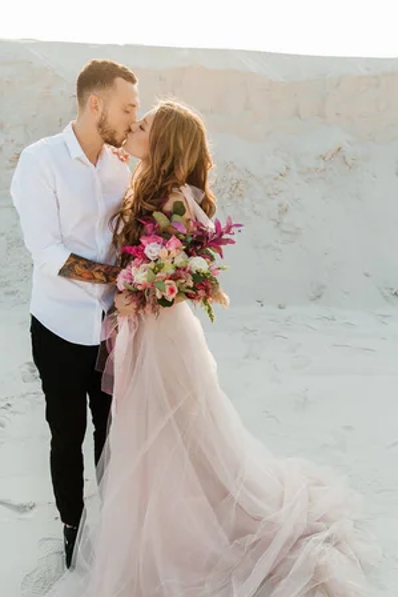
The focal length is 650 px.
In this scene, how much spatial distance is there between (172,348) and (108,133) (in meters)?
0.83

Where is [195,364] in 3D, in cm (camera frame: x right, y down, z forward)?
(-2, 26, 252)

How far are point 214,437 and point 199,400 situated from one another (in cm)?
17

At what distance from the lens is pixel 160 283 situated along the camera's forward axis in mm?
2223

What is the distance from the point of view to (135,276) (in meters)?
2.23

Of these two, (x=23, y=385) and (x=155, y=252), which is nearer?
(x=155, y=252)

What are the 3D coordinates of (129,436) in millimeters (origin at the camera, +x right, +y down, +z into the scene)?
(-262, 521, 2450)

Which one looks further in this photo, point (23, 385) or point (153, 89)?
point (153, 89)

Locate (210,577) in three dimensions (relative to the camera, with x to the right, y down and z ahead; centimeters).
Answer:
(4, 104, 239)

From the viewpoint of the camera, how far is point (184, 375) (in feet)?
8.20

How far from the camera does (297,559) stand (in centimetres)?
245

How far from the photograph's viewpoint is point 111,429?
8.14 ft

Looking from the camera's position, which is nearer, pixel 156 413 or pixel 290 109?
pixel 156 413

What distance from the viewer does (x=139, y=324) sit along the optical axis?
2.48 meters

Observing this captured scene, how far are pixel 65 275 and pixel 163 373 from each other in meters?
0.52

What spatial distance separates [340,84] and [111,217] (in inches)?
266

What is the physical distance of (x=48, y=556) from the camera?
273 cm

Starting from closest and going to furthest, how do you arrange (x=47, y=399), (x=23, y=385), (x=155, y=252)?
1. (x=155, y=252)
2. (x=47, y=399)
3. (x=23, y=385)

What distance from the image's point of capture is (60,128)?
7.86 meters

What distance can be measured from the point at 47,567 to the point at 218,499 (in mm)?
782

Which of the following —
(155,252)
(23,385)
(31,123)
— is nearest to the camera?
(155,252)

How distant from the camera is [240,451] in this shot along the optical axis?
2660 millimetres

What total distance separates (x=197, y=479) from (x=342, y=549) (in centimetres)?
68
